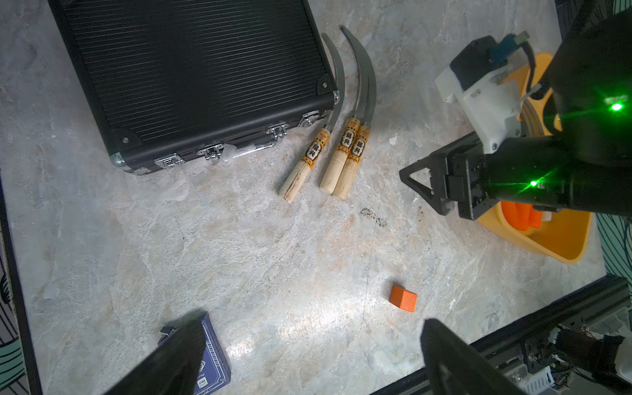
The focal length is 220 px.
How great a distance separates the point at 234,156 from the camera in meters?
0.324

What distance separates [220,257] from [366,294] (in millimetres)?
248

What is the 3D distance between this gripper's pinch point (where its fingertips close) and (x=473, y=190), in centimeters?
20.5

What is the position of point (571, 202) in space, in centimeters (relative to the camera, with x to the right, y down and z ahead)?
(19.9, 0.1, 17.0)

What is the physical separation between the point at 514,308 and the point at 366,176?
1.418 feet

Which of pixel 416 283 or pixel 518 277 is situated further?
pixel 518 277

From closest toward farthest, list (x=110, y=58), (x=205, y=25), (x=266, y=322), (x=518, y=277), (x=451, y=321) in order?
1. (x=110, y=58)
2. (x=205, y=25)
3. (x=266, y=322)
4. (x=451, y=321)
5. (x=518, y=277)

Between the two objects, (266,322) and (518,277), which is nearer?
(266,322)

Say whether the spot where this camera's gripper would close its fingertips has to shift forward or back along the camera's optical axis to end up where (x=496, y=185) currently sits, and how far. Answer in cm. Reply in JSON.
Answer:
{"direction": "forward", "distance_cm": 11.5}

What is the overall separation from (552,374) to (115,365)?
81.1 centimetres

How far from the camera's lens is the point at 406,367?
399 mm

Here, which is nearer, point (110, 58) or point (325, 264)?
point (110, 58)

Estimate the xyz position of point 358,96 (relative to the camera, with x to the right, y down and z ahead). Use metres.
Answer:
(0.084, -0.177, 0.399)

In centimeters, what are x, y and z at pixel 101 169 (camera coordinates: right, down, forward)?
(-27.7, -3.9, 29.1)

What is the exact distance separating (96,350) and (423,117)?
2.017ft

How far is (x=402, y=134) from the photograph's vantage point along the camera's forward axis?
421mm

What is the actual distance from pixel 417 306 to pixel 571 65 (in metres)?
0.381

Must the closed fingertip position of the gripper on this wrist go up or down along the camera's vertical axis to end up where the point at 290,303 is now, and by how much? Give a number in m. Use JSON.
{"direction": "down", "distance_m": 0.100}

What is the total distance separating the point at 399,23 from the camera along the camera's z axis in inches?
16.98

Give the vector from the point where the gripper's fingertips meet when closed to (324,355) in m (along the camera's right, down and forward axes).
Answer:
(0.020, 0.185, 0.264)

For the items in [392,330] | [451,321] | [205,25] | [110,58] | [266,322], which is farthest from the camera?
[451,321]

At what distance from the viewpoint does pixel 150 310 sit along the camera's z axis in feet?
0.982

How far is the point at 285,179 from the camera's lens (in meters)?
0.357

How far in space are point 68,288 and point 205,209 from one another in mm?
182

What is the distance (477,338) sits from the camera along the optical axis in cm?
44.5

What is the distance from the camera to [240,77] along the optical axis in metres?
0.285

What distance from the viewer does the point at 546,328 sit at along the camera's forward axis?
48.4cm
